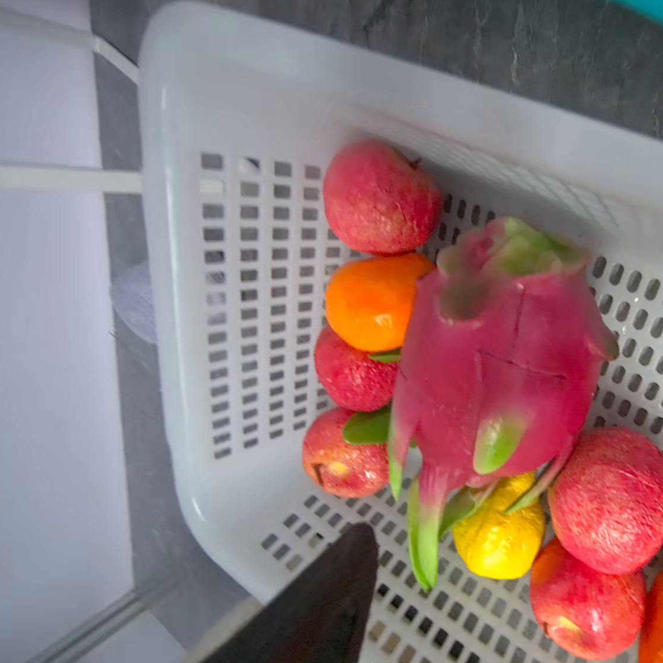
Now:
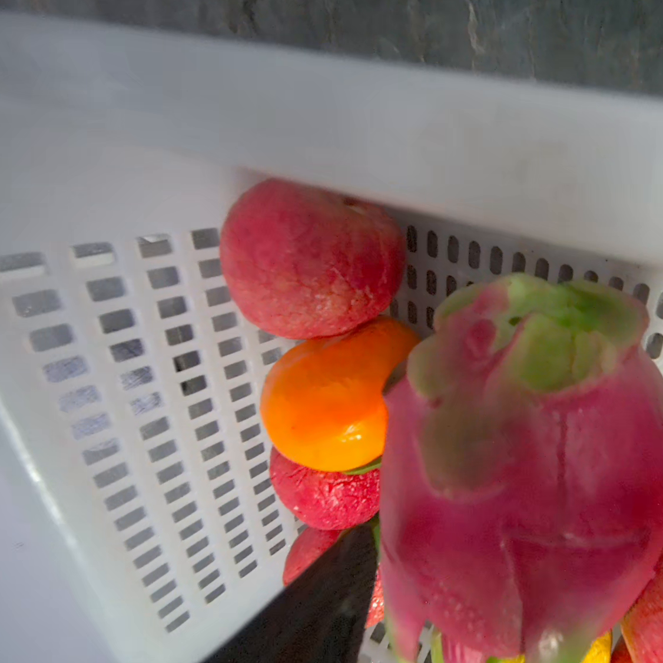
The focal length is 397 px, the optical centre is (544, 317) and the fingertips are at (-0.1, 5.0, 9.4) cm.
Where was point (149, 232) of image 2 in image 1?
[281, 158]
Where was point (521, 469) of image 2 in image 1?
[494, 316]
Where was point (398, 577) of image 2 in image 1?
[407, 390]
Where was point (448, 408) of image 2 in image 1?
[457, 282]
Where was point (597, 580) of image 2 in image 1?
[528, 392]
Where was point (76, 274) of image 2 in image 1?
[237, 174]
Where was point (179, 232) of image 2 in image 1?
[298, 163]
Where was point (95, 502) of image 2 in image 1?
[202, 334]
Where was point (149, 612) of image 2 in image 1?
[208, 436]
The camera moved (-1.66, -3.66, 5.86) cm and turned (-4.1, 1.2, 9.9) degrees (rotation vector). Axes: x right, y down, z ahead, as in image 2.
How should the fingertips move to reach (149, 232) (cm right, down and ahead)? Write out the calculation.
In image 1: (281, 158)
Lens distortion: small
With the camera's turn undone = (281, 158) rotated by (4.1, -1.2, -9.9) degrees = (234, 173)
Parallax in x = 234 - 149 = 85 px
Pixels from centre = 234 - 544 = -310 px
Depth = (focal length · move right - pixels from centre · move ahead) / parallax = (397 · (-1.66) - (-310) · 5.86) / 85 = (-659.02 - (-1816.6)) / 85 = 1157.58 / 85 = 13.6 cm
Right of the camera ≈ -13.6 cm
Down from the camera ≈ -2.7 cm
Offset = (right, down, depth) - fingertips = (-13.6, -2.7, 13.6) - (-0.1, 5.0, 9.4) = (-13.5, -7.7, 4.2) cm
Would closing now pinch that exact spot? no
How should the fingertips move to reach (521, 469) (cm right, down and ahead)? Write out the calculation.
In image 1: (494, 316)
Lens distortion: small
With the camera's turn undone = (494, 316) rotated by (4.1, -1.2, -9.9) degrees = (484, 297)
Parallax in y = 297 - 469 = -172 px
Pixels from centre = 297 - 317 = -20 px
Depth = (focal length · move down - pixels from centre · move ahead) / parallax = (397 · (-3.66) - (-20) · 5.86) / (-172) = (-1453.02 - (-117.2)) / (-172) = -1335.82 / (-172) = 7.8 cm
Right of the camera ≈ -0.4 cm
Down from the camera ≈ 2.8 cm
Offset = (right, down, depth) - fingertips = (-0.4, 2.8, 7.8) - (-0.1, 5.0, 9.4) = (-0.3, -2.2, -1.6) cm
Would closing now pinch that exact spot? no
